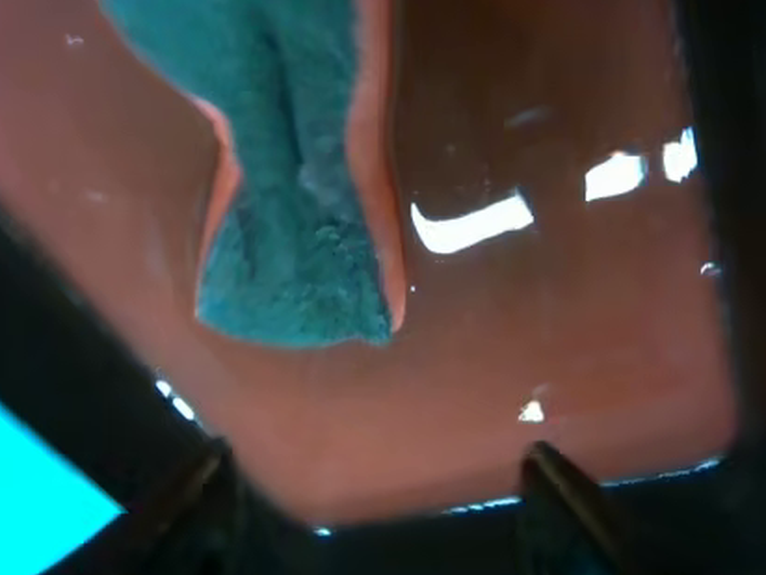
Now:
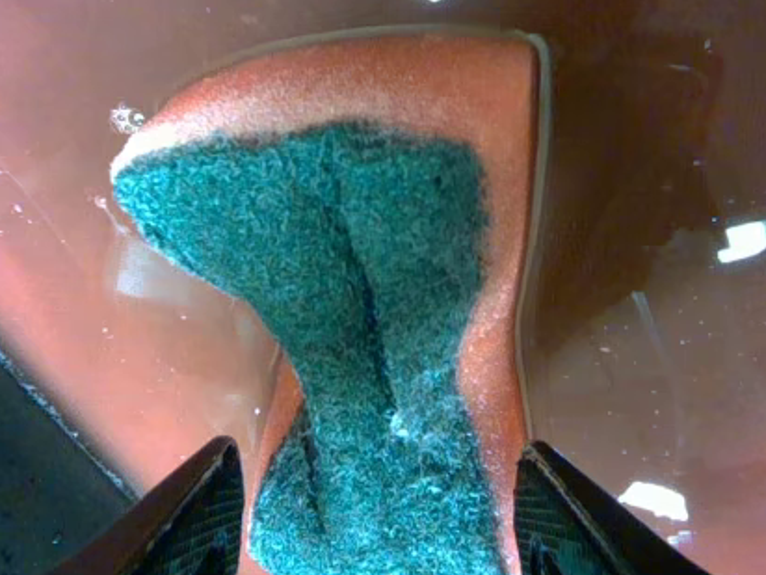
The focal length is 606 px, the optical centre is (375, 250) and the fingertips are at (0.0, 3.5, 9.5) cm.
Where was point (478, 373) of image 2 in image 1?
[360, 152]
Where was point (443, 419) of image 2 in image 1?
[338, 182]
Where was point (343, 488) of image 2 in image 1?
[271, 224]
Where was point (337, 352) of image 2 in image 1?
[262, 109]
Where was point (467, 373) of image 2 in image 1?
[352, 149]
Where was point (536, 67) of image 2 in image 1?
out of view
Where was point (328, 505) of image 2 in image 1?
[259, 245]
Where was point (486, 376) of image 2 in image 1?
[365, 156]
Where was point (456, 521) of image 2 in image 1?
[349, 264]
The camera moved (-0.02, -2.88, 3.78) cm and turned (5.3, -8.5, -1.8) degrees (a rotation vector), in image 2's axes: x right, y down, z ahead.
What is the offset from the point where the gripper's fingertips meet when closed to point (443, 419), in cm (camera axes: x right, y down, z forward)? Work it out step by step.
Match in image 1: (338, 182)
Lens distortion: small
Without the rotation = (338, 182) rotated by (-5.3, 8.5, 1.8) degrees = (429, 239)
Disparity in y = 239 − 419 = -180 px
Pixels from centre = 239 − 250 = -11 px
Depth = (focal length × move down − pixels from centre × move ahead) ÷ disparity = (606 × (-2.88) − (-11) × 3.78) ÷ (-180) = (-1745.28 − (-41.58)) ÷ (-180) = -1703.7 ÷ (-180) = 9.5 cm
Right of the camera = (x − centre x) × depth ÷ focal length = (443 − 375) × 9.5 ÷ 606 = 1.1 cm
Down from the camera = (y − centre y) × depth ÷ focal length = (419 − 250) × 9.5 ÷ 606 = 2.6 cm
From the fingertips = (right, down, depth) − fingertips = (1.1, 2.6, 9.5) − (0.0, 3.5, 9.5) = (1.1, -0.9, 0.0) cm
Between the fingers? yes
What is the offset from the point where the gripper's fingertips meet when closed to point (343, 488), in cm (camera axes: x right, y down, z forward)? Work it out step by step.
Match in image 1: (271, 224)
Lens distortion: small
Without the rotation = (271, 224) rotated by (-5.3, 8.5, 1.8) degrees = (362, 278)
Disparity in y = 278 − 488 = -210 px
Pixels from centre = 278 − 250 = 28 px
Depth = (focal length × move down − pixels from centre × move ahead) ÷ disparity = (606 × (-2.88) − 28 × 3.78) ÷ (-210) = (-1745.28 − 105.84) ÷ (-210) = -1851.12 ÷ (-210) = 8.8 cm
Right of the camera = (x − centre x) × depth ÷ focal length = (343 − 375) × 8.8 ÷ 606 = -0.5 cm
Down from the camera = (y − centre y) × depth ÷ focal length = (488 − 250) × 8.8 ÷ 606 = 3.5 cm
From the fingertips = (right, down, depth) − fingertips = (-0.5, 3.5, 8.8) − (0.0, 3.5, 9.5) = (-0.5, 0.0, -0.7) cm
Between the fingers? yes
